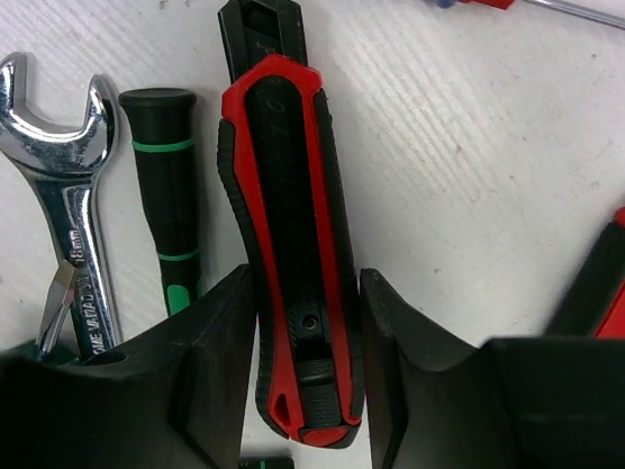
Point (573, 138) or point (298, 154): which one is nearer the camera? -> Point (298, 154), it seems.
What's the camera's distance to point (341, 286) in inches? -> Estimated at 5.1 in.
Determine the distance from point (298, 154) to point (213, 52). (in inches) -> It comes to 1.5 in.
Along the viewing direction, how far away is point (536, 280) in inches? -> Close to 6.3 in.
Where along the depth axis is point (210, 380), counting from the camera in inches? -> Close to 3.5 in.
